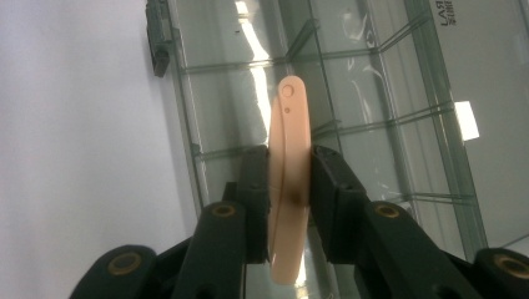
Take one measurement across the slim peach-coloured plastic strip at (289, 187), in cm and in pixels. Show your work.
Actual size ≈ 6.9 cm
Endpoints: (289, 76), (289, 283)
Size in the image = 283 - 76 = 207 px
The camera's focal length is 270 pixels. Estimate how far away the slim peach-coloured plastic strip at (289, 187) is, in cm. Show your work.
Depth = focal length * actual size / size in the image = 270 * 6.9 / 207 = 9.0 cm
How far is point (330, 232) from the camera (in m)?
0.072
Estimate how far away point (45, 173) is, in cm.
13.2
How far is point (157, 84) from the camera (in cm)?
14.6
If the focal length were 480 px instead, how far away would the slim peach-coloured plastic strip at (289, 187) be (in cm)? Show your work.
Depth = focal length * actual size / size in the image = 480 * 6.9 / 207 = 16.0 cm
